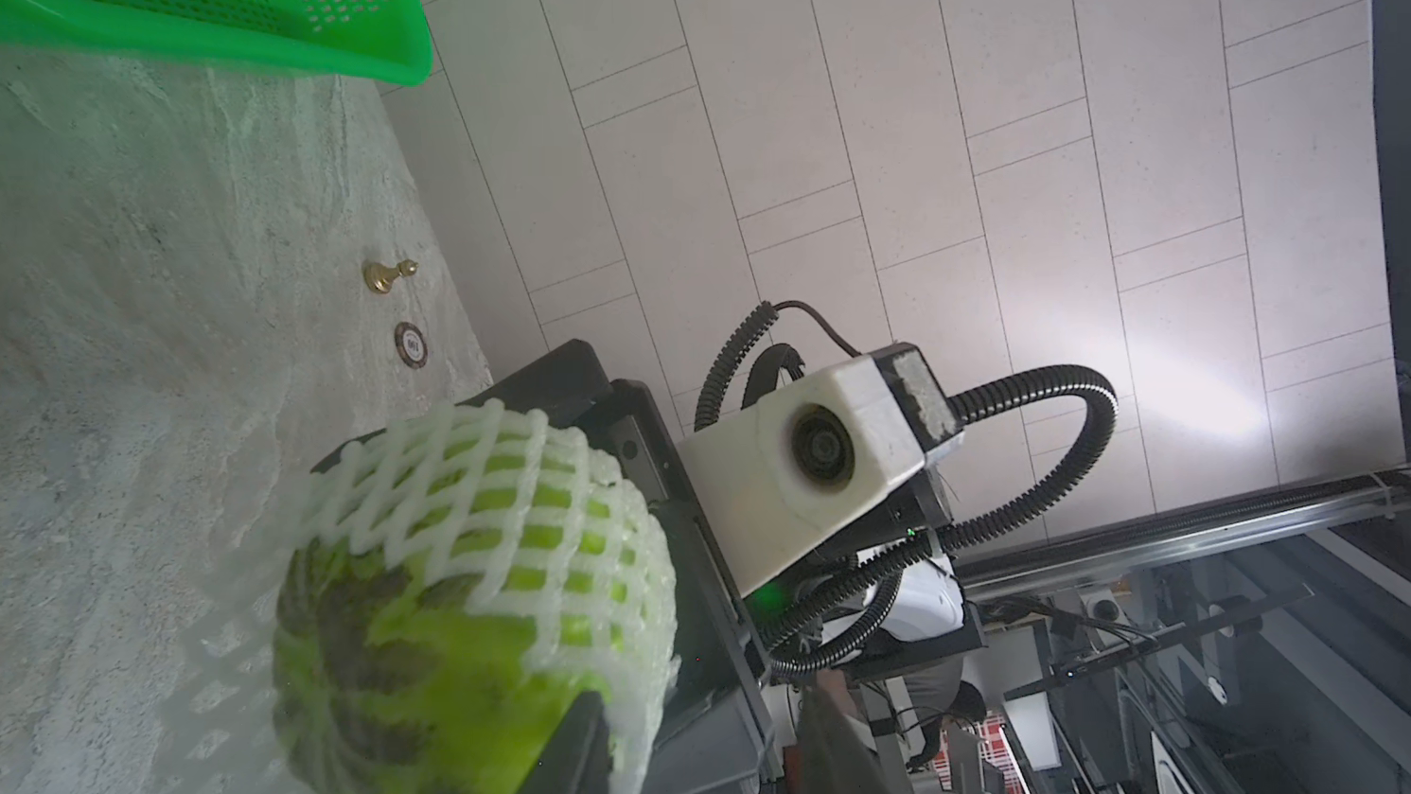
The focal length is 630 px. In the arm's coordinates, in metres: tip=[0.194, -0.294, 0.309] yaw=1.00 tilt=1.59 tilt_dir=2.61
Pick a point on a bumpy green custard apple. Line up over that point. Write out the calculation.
Bumpy green custard apple: pixel (396, 667)
Spot straight below the gripper: (506, 764)
Error right in the picture ≈ -0.018 m
Error up in the picture ≈ 0.008 m
Picture right, in the arm's axes = (cos(yaw), sin(yaw)) = (cos(1.00), sin(1.00)) = (0.540, 0.841)
Picture up, in the arm's axes = (-sin(yaw), cos(yaw)) = (-0.841, 0.540)
Move = error right * picture right + error up * picture up = -0.018 * (0.540, 0.841) + 0.008 * (-0.841, 0.540) = (-0.016, -0.011) m
Goal = tip + move = (0.194, -0.294) + (-0.016, -0.011) = (0.178, -0.305) m
Distance to move = sqrt((-0.016)^2 + (-0.011)^2) = 0.019 m
Lined up already (within 0.02 m)? 0.019 < 0.02, so yes
